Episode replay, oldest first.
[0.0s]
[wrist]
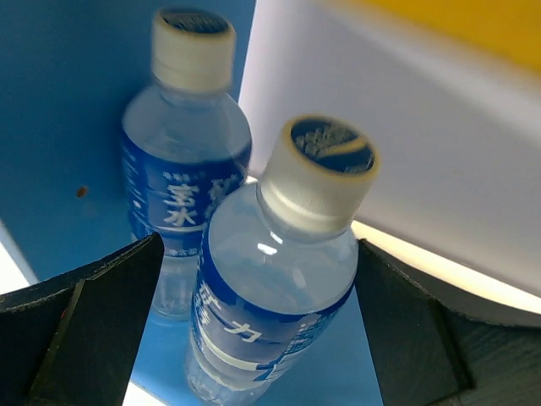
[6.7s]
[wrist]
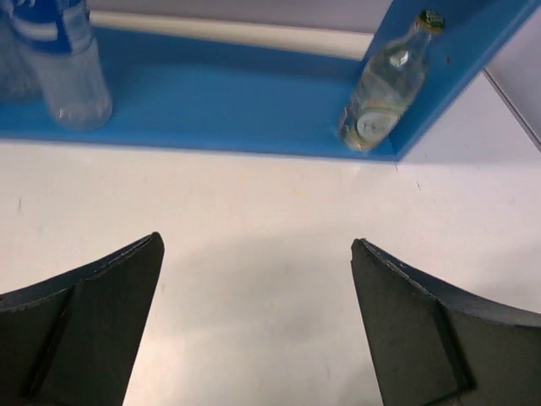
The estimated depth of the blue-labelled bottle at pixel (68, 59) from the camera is 285 millimetres.
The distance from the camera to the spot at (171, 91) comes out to 412 millimetres.
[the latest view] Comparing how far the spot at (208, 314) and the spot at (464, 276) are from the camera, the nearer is the spot at (208, 314).
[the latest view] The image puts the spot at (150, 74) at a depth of 419 millimetres.
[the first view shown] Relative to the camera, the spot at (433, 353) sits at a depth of 75 millimetres.
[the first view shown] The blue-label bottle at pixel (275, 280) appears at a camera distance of 99 millimetres.
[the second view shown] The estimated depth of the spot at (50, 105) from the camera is 330 millimetres.
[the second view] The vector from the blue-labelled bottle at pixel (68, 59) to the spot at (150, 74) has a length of 141 millimetres.
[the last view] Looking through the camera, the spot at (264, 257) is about 342 millimetres away.
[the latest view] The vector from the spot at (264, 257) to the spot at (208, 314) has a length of 79 millimetres.
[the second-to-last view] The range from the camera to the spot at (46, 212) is 147 millimetres.
